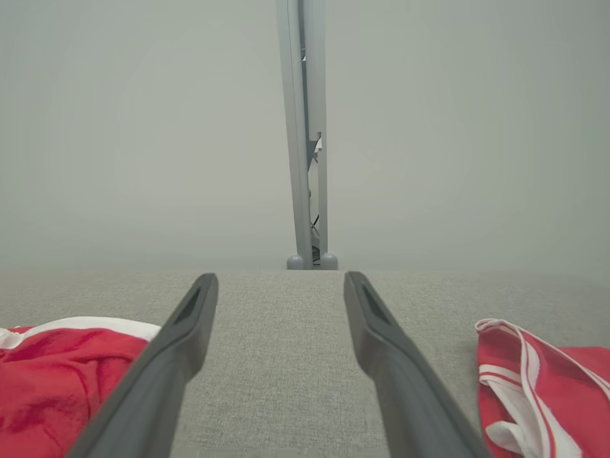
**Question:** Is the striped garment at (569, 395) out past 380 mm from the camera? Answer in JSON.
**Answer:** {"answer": false}

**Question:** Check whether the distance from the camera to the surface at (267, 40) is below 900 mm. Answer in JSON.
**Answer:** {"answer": true}

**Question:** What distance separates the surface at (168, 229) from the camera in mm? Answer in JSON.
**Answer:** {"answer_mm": 726}

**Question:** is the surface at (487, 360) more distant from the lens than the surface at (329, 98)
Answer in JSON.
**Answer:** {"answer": false}

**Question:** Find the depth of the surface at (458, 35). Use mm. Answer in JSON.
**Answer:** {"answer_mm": 558}

